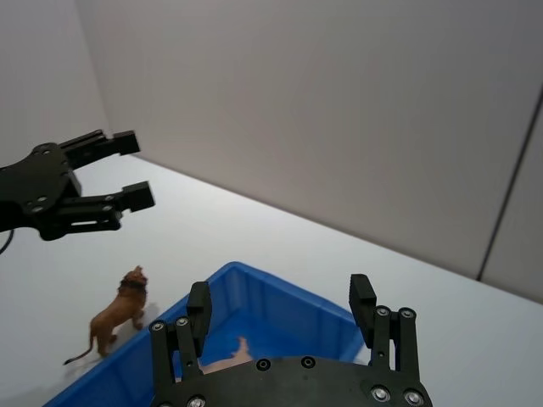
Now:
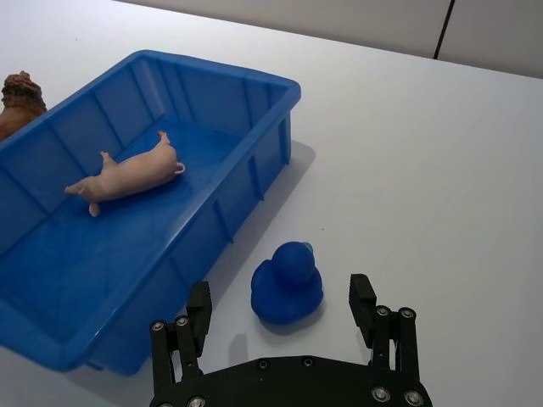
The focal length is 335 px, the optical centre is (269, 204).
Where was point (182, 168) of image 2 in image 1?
hidden
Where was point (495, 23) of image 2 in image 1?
[532, 265]
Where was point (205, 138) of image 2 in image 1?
[275, 342]
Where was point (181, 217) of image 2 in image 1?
out of view
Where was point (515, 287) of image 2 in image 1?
out of view
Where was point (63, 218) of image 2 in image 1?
out of view
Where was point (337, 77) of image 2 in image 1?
[390, 289]
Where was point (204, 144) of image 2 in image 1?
[274, 349]
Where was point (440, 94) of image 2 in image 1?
[488, 323]
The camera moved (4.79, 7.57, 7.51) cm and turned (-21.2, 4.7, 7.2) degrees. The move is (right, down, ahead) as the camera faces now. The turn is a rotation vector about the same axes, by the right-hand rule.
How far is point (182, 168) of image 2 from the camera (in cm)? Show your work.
Match in image 1: hidden, so can't triangulate
Estimated depth ≈ 29.1 cm
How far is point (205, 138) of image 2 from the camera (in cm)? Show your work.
Match in image 1: (275, 342)
Lens distortion: small
With the camera's turn undone = (275, 342) rotated by (21.2, -4.7, -7.2) degrees = (256, 211)
Shift in y = 211 − 138 = 73 px
Pixels from centre = 211 − 204 = 7 px
Depth = (focal length × move down − pixels from centre × move ahead) / shift = (335 × 7.57 − 7 × 7.51) / 73 = (2535.95 − 52.57) / 73 = 2483.38 / 73 = 34.0 cm
